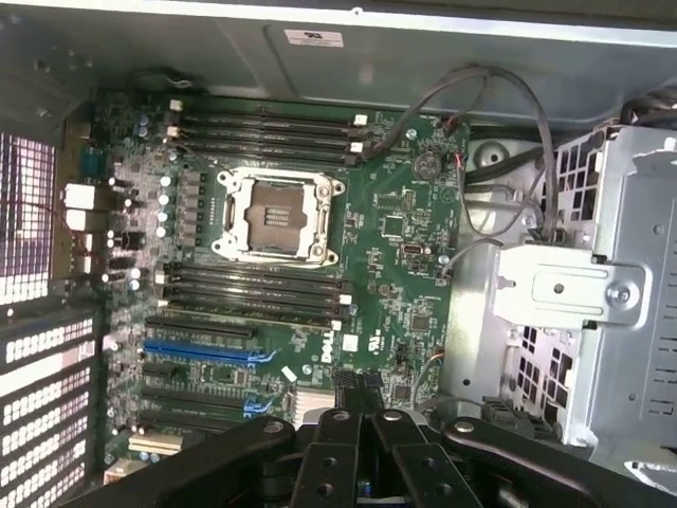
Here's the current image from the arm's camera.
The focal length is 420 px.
depth order the spot at column 326, row 67 vs the spot at column 220, row 186 - farther: spot at column 220, row 186
the spot at column 318, row 297 depth estimate (centimeters): 33.4
the spot at column 200, row 115 depth (from camera) (centimeters): 33.4
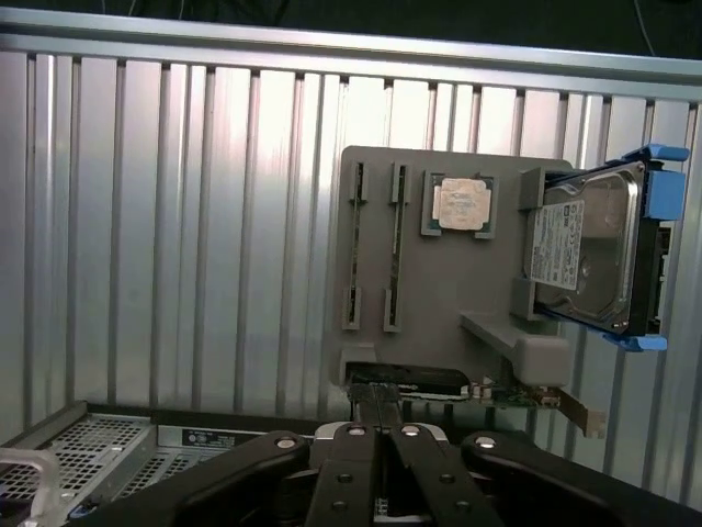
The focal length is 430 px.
depth order the spot at column 23, row 100 vs the spot at column 388, row 423 - farther: spot at column 23, row 100
the spot at column 204, row 235 depth estimate (centimeters): 39.3
the spot at column 505, row 116 depth (from camera) (centimeters): 38.8
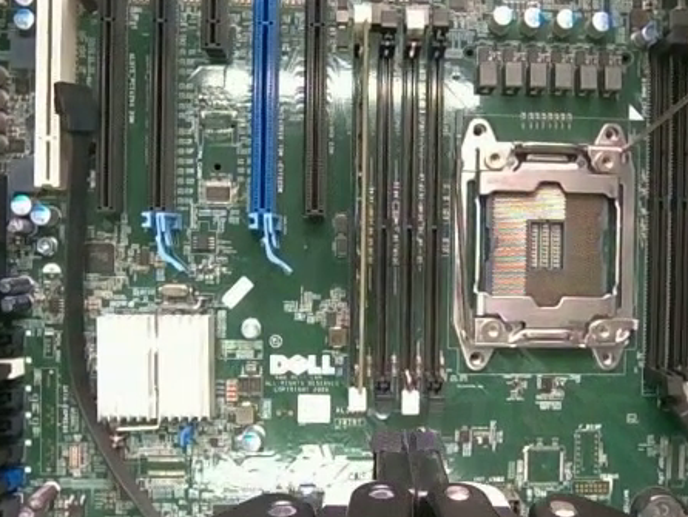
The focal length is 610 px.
the spot at column 435, row 48 depth estimate (centimeters): 24.1
the spot at column 19, row 337 depth (from camera) (centimeters): 24.9
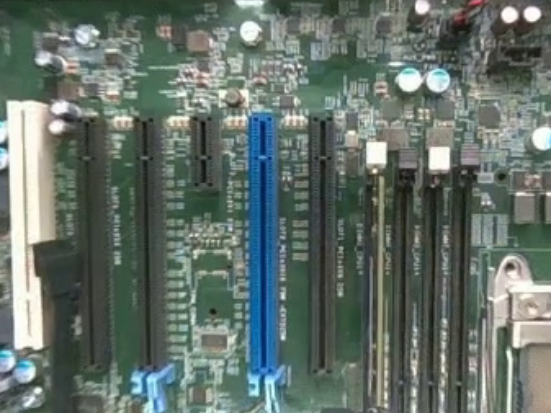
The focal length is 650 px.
the spot at column 401, row 5 depth estimate (centimeters): 22.5
the spot at column 524, row 266 depth (from camera) (centimeters): 22.0
